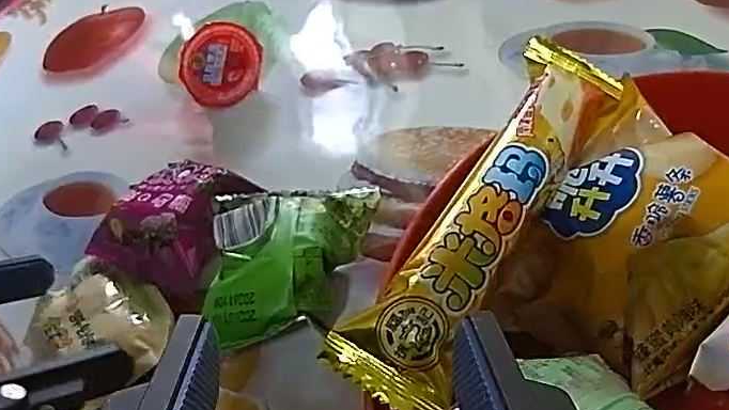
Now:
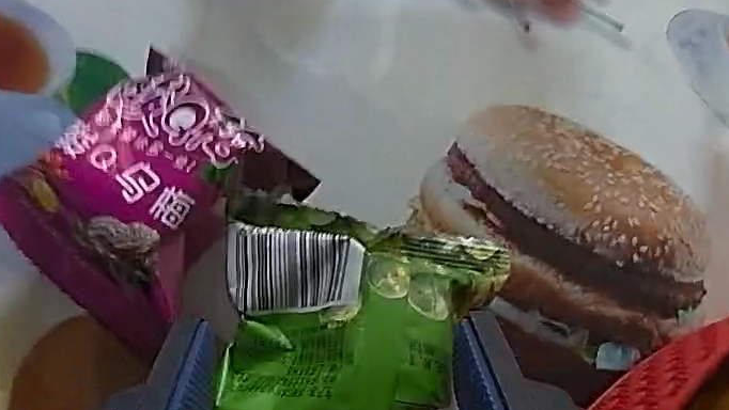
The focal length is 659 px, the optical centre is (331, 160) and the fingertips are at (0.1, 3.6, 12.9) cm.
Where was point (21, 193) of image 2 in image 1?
[101, 236]
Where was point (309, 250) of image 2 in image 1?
[252, 210]
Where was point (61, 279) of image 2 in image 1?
[133, 270]
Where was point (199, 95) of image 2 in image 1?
[192, 165]
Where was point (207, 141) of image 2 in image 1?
[196, 176]
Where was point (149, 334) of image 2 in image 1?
[180, 279]
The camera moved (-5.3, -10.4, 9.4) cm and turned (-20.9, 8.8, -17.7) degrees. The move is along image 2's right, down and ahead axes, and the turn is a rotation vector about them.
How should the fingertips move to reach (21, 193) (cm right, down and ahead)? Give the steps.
Match in image 1: (101, 236)
Lens distortion: significant, but it mostly cancels in the depth
Corrected for the turn = (101, 236) rotated by (20.9, -8.8, 17.7) degrees = (-8, -110)
Parallax in y = -110 - 193 = -303 px
Pixels from centre = -110 - 160 = -270 px
Depth = (focal length * move down - pixels from centre * move ahead) / parallax = (659 * (-10.4) - (-270) * 9.4) / (-303) = (-6853.6 - (-2538)) / (-303) = -4315.6 / (-303) = 14.2 cm
Right of the camera ≈ -7.2 cm
Down from the camera ≈ 0.8 cm
Offset = (right, down, depth) - fingertips = (-7.2, 0.8, 14.2) - (0.1, 3.6, 12.9) = (-7.3, -2.8, 1.3) cm
Between the fingers? no
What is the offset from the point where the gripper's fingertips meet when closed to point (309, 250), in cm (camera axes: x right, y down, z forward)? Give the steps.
Match in image 1: (252, 210)
Lens distortion: small
Corrected for the turn = (252, 210) rotated by (20.9, -8.8, 17.7) degrees = (167, -81)
Parallax in y = -81 - 250 = -331 px
Pixels from centre = -81 - 160 = -241 px
Depth = (focal length * move down - pixels from centre * move ahead) / parallax = (659 * (-10.4) - (-241) * 9.4) / (-331) = (-6853.6 - (-2265.4)) / (-331) = -4588.2 / (-331) = 13.9 cm
Right of the camera = (x - centre x) * depth / focal length = (309 - 331) * 13.9 / 659 = -0.5 cm
Down from the camera = (y - centre y) * depth / focal length = (250 - 160) * 13.9 / 659 = 1.9 cm
Offset = (right, down, depth) - fingertips = (-0.5, 1.9, 13.9) - (0.1, 3.6, 12.9) = (-0.6, -1.7, 1.0) cm
Between the fingers? maybe
